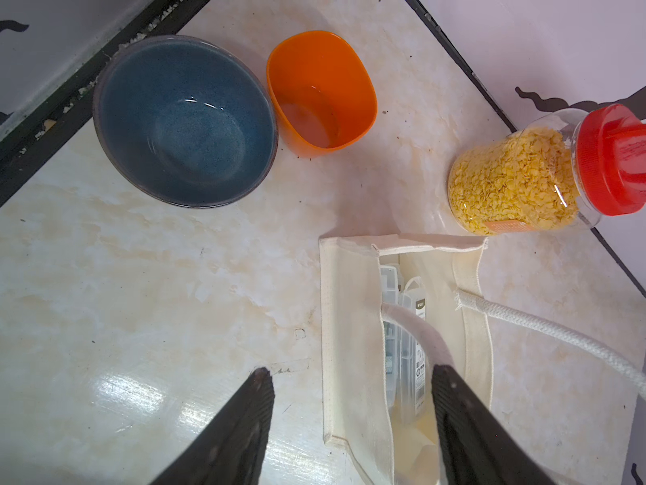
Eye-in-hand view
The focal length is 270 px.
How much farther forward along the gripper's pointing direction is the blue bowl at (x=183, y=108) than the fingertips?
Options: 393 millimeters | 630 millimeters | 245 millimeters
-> 245 millimeters
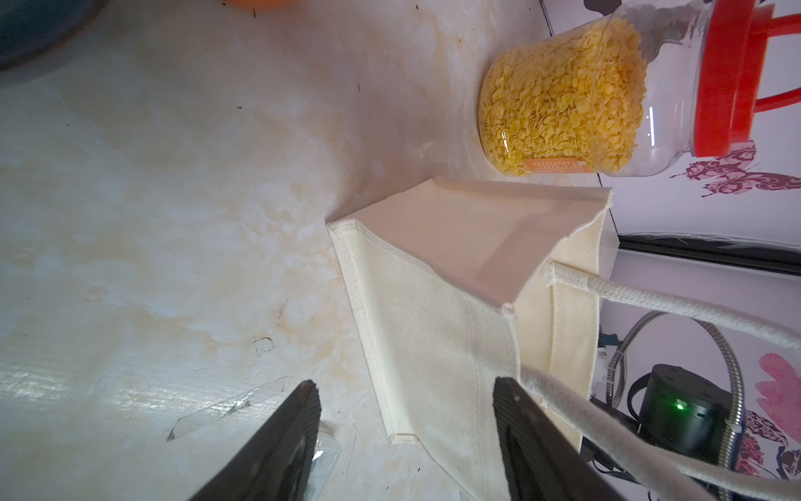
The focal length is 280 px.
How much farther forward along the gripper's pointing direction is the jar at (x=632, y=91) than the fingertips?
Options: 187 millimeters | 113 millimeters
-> 187 millimeters
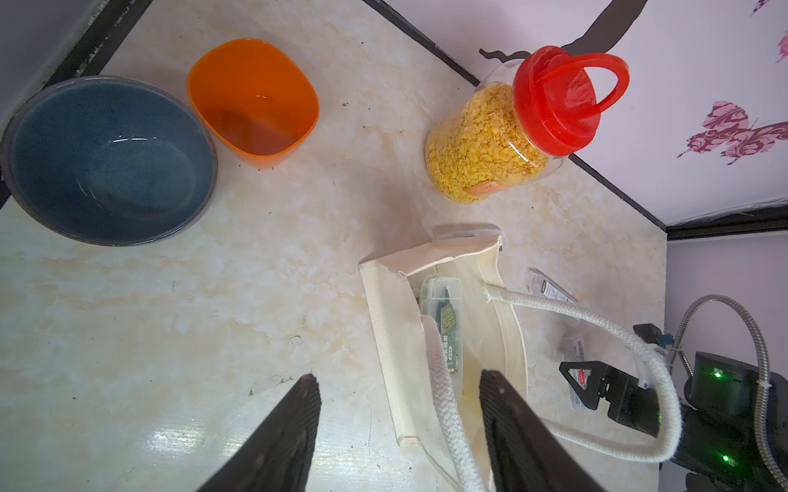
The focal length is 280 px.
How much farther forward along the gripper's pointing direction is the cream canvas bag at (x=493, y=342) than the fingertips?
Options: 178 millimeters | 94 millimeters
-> 178 millimeters
